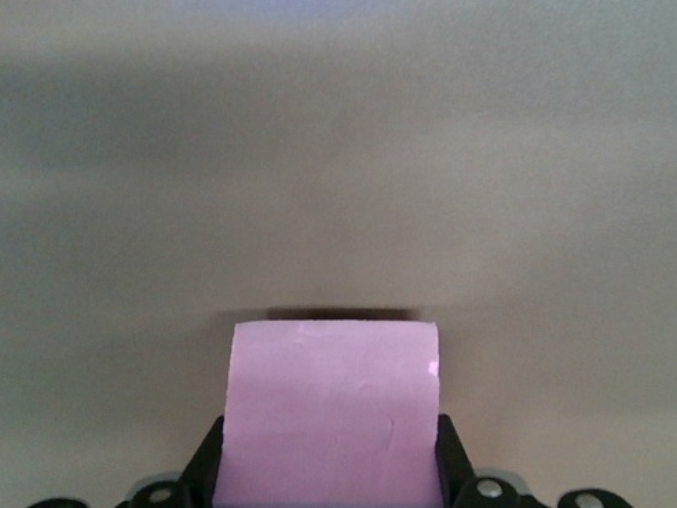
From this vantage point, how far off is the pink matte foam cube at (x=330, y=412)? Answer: about 13.4 cm
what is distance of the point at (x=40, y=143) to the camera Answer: about 16.0 cm
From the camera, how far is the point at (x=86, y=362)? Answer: about 19.5 cm
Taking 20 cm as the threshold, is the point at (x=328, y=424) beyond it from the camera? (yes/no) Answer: no
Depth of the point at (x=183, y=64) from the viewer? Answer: about 14.7 cm
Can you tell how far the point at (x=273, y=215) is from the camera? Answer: about 16.5 cm
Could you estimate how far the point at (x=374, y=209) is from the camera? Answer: about 16.3 cm
